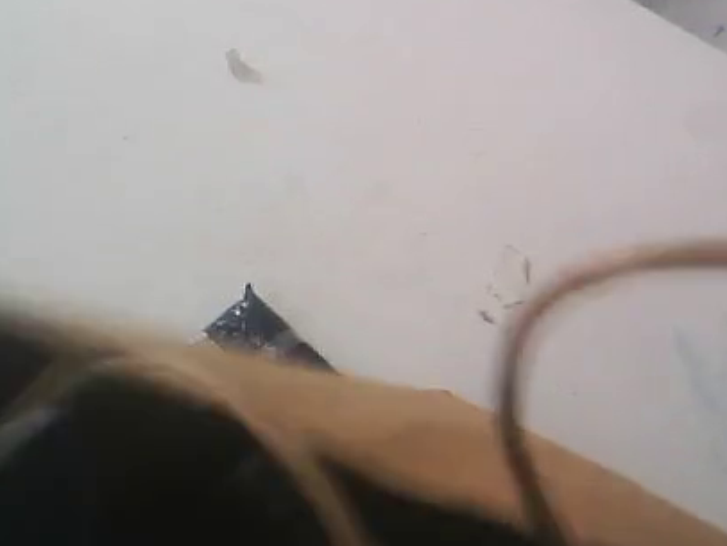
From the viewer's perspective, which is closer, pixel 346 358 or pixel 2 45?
pixel 346 358

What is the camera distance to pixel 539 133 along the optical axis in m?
0.515

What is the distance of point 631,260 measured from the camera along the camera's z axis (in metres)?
0.468

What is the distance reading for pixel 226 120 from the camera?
538 mm

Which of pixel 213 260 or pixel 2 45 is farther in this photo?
pixel 2 45

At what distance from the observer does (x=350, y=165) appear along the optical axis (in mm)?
515

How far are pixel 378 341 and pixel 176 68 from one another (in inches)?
9.02

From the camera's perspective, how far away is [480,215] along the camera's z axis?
49.0 centimetres

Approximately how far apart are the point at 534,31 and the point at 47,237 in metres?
0.317

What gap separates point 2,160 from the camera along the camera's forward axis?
0.537m

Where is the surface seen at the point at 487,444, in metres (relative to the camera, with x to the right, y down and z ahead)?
(0.059, 0.081, 0.415)

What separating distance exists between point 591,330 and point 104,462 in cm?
37.4

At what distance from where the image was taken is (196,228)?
50.3 centimetres

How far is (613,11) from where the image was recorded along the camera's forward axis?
0.557m

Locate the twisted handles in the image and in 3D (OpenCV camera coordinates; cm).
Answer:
(726,264), at (19.5, -0.5, 46.2)

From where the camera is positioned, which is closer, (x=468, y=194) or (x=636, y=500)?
(x=636, y=500)

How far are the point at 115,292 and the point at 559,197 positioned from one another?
9.77 inches

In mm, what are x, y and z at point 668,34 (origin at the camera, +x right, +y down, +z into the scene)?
(193, -151, 544)
